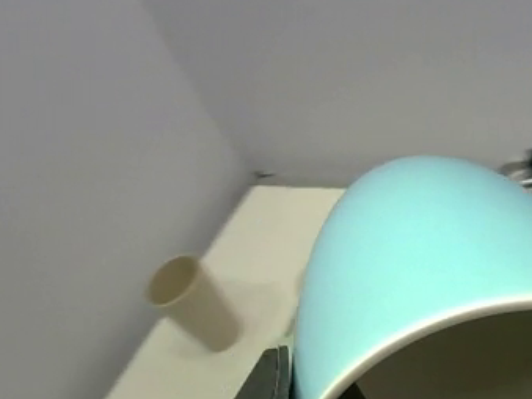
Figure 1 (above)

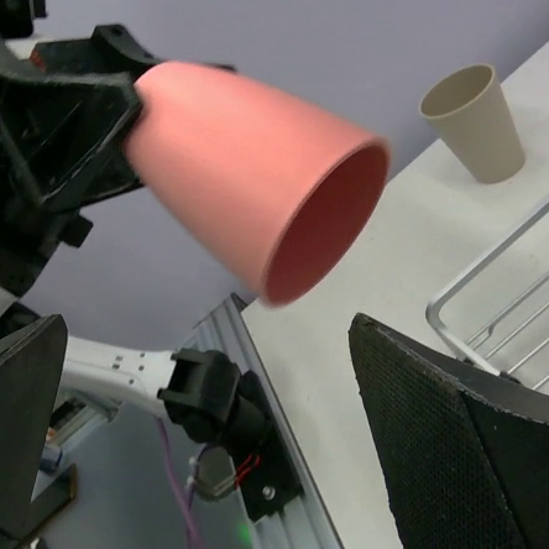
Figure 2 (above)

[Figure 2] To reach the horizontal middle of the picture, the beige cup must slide left.
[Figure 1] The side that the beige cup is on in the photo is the left.
